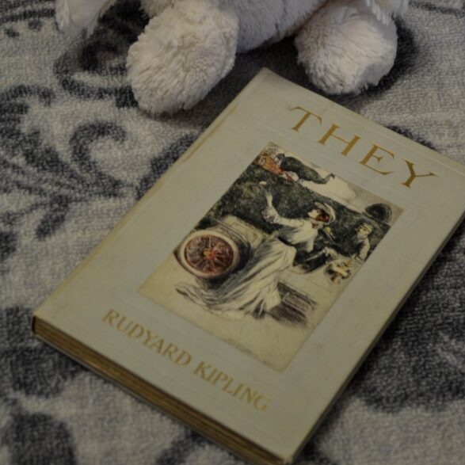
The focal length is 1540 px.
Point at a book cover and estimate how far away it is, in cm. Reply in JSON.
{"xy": [260, 268], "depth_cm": 78.7}
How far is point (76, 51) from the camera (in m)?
0.889
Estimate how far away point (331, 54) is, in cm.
87.0
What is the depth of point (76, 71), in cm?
87.9
